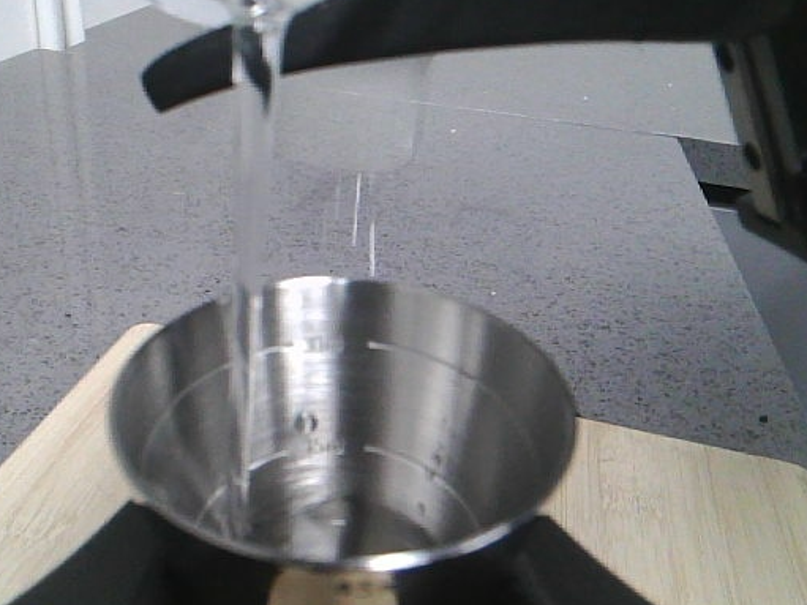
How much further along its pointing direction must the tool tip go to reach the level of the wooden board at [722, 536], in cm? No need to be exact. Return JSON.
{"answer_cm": 11}

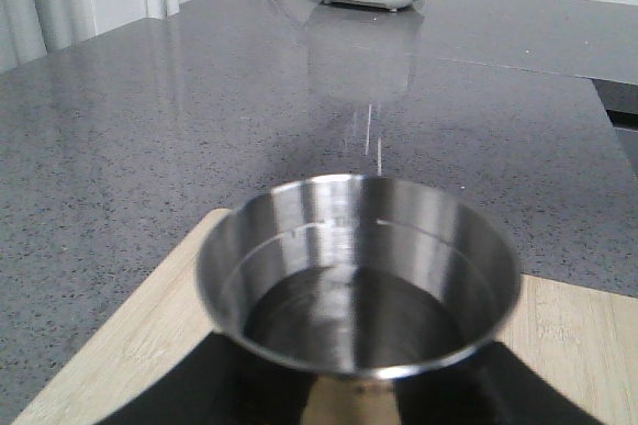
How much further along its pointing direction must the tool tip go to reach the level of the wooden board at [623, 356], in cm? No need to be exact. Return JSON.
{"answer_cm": 11}

